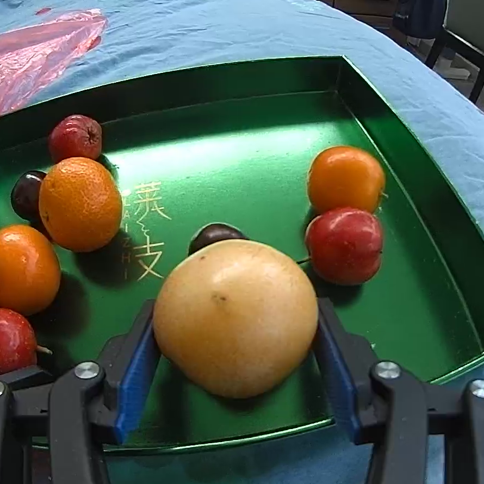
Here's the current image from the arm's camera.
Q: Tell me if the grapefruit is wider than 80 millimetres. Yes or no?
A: no
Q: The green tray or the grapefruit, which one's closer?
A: grapefruit
